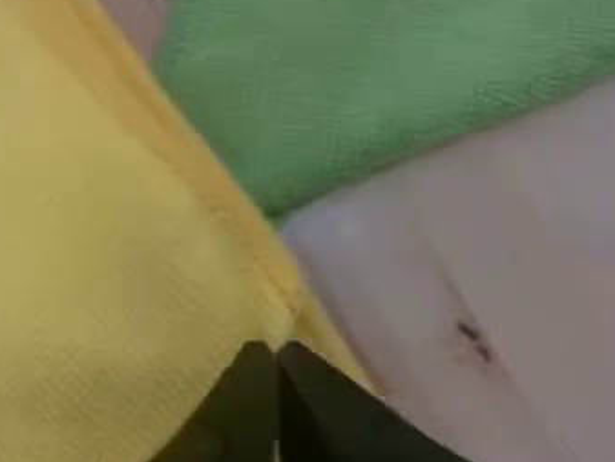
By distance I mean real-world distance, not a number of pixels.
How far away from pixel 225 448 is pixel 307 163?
0.248 feet

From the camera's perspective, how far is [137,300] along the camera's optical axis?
119 millimetres

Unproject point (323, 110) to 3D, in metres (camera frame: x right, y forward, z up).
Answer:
(0.003, 0.133, 0.026)

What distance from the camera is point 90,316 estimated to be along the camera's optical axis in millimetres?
118

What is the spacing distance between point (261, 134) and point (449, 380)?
6.8cm

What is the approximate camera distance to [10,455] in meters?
0.11

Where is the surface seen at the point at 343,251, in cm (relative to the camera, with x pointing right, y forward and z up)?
(0.8, 13.7, -0.5)

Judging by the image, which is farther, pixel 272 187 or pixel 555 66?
pixel 555 66

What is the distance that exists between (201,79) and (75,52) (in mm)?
29

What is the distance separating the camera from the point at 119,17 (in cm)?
13.7

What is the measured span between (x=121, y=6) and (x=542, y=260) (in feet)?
0.38

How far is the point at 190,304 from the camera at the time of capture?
120 millimetres

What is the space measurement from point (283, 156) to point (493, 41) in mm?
57

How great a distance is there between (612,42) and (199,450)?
13.9 centimetres

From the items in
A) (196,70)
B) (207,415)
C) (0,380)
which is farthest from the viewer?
(196,70)

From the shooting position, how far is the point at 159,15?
13.9cm

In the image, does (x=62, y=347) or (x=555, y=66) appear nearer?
(x=62, y=347)

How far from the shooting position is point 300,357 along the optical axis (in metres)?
0.10

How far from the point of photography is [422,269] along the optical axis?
0.14 meters

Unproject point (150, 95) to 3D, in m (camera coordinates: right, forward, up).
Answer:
(-0.034, 0.127, 0.029)

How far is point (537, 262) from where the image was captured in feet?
0.48

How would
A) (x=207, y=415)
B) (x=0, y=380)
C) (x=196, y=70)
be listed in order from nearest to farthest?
1. (x=207, y=415)
2. (x=0, y=380)
3. (x=196, y=70)

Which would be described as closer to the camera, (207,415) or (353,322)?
(207,415)
